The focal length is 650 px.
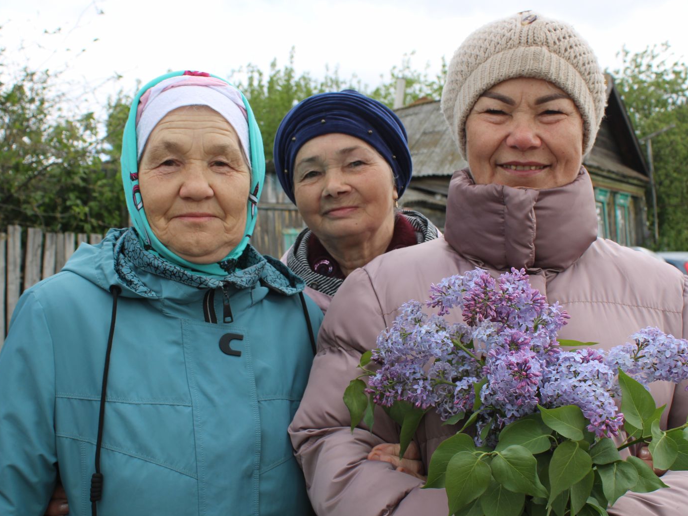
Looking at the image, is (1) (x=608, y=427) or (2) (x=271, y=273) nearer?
(1) (x=608, y=427)

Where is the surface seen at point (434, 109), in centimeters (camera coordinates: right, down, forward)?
(228, -375, 1667)

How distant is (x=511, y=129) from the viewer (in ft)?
6.03

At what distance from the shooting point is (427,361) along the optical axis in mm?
1285

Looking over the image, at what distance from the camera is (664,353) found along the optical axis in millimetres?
1154

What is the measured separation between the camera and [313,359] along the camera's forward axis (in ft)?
6.31

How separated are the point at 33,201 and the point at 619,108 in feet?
60.4

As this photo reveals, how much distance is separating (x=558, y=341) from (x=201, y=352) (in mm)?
958

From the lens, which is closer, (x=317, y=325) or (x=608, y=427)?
(x=608, y=427)

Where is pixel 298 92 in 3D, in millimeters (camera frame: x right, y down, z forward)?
(-2072, -7515, 29890)

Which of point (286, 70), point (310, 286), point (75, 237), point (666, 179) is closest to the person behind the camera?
point (310, 286)

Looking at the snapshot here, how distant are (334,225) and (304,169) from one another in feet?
0.89

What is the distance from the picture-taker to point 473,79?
75.2 inches

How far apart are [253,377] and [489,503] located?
86 cm

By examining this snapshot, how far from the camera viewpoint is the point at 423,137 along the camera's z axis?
16.2 meters

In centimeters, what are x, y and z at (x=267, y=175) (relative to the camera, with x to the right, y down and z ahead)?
(-132, -143, 1132)

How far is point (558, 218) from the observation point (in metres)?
1.72

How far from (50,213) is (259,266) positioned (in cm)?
596

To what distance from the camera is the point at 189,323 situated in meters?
1.81

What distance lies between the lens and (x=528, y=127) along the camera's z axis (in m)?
1.84

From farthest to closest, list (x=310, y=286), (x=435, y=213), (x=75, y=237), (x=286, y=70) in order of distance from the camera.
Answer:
(x=286, y=70), (x=435, y=213), (x=75, y=237), (x=310, y=286)

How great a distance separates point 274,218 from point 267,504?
28.1 feet
